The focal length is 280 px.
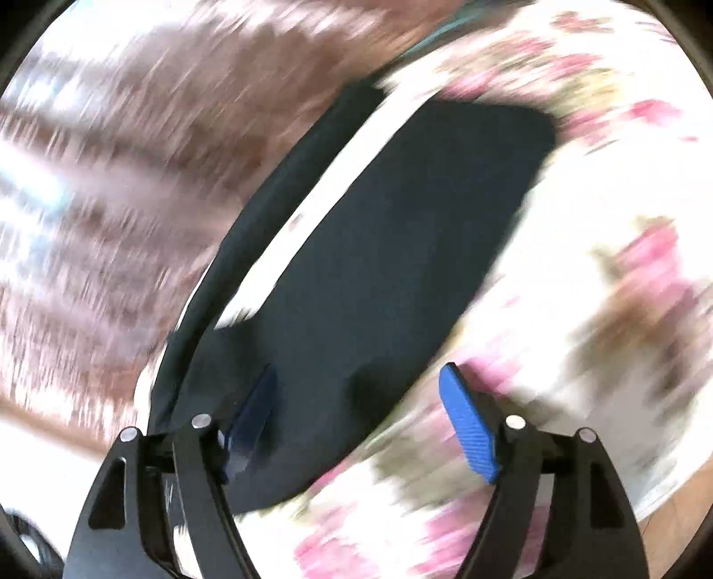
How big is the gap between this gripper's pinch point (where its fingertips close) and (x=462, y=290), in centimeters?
7.2

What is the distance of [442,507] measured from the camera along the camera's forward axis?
0.328 ft

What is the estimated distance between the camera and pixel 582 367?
3.44 inches

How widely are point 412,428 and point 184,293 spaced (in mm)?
649

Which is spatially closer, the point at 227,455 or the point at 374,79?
the point at 227,455

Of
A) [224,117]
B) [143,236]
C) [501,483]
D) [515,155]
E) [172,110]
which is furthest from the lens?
[143,236]

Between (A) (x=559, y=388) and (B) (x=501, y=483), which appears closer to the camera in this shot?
(B) (x=501, y=483)

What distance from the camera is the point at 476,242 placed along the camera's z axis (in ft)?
0.481

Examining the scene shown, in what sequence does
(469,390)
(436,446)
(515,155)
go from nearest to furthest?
(469,390), (436,446), (515,155)

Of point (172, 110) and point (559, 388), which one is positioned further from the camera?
point (172, 110)

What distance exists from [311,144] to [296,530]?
0.423 metres

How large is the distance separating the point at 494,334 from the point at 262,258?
29.2 centimetres

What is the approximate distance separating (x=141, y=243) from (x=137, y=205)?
0.110m

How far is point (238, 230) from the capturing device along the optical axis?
345 mm

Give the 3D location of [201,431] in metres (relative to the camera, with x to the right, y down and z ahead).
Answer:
(-0.048, 0.041, 0.067)

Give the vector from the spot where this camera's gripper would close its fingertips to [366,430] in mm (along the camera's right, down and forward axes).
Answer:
(5, 40, 17)

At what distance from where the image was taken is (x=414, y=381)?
5.63 inches

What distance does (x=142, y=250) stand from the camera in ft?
1.393

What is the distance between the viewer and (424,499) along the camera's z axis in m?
0.108

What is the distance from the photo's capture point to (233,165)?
0.427 meters

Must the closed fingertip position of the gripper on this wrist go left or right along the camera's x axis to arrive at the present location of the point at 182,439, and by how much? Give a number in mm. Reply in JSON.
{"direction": "left", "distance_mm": 53}

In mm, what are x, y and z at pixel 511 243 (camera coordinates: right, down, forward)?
(88, -32, 135)

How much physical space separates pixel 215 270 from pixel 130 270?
1.044 feet

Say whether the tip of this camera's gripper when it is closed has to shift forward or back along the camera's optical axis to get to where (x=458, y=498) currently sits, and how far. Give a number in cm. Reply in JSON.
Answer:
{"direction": "back", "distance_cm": 3.2}

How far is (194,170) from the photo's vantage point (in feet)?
1.286

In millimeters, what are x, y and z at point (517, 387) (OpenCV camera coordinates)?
(75, 41, 107)

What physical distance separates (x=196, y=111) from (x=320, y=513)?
53.0 centimetres
